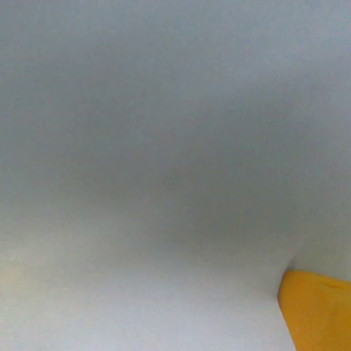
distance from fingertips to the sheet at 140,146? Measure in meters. 0.047
